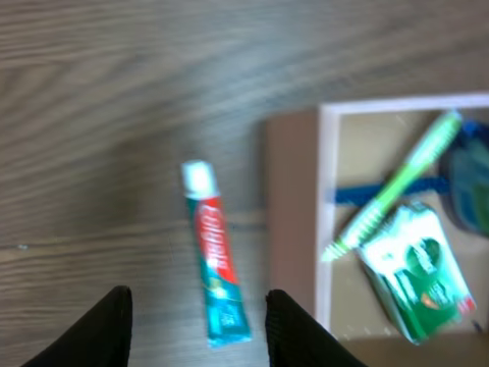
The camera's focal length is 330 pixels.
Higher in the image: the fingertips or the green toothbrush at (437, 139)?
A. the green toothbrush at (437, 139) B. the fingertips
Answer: A
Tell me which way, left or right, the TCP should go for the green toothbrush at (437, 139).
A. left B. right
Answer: B
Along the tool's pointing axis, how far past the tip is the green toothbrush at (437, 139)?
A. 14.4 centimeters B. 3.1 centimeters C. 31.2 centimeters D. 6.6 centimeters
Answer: A
